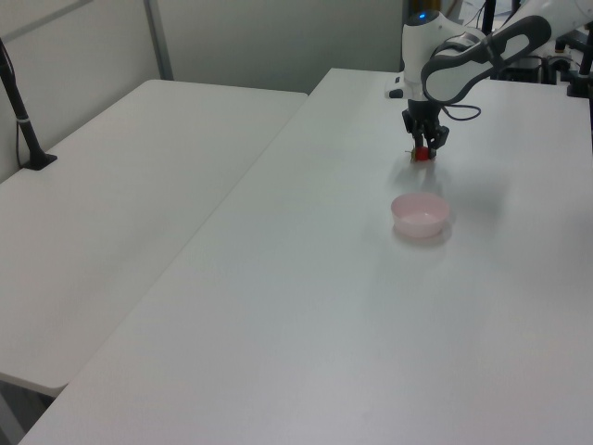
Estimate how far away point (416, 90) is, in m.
1.237
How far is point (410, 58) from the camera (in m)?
1.192
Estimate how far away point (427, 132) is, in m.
1.330
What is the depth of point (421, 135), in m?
1.399
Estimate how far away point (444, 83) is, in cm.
108.8
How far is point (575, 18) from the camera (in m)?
0.954
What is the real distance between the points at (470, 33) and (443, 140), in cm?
26.5
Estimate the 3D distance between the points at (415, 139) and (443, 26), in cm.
32.2
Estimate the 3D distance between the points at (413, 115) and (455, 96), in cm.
20.1
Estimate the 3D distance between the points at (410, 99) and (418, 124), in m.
0.088
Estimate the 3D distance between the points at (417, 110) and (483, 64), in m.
0.256
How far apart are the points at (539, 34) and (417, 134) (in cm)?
44.9
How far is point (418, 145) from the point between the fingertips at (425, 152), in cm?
2.6
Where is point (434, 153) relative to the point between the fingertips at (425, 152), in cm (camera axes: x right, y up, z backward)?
1.2, -0.7, 3.8
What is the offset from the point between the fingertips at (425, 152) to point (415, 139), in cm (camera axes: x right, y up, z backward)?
-2.8, 3.1, 1.1
